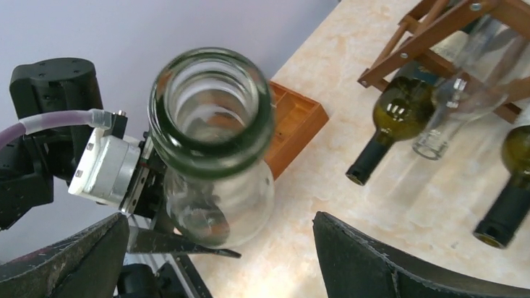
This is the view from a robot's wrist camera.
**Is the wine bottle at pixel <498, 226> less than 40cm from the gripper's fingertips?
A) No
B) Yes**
B)

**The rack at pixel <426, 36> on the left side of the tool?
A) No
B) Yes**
A)

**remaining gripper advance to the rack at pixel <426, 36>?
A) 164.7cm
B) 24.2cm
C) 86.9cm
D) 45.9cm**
B)

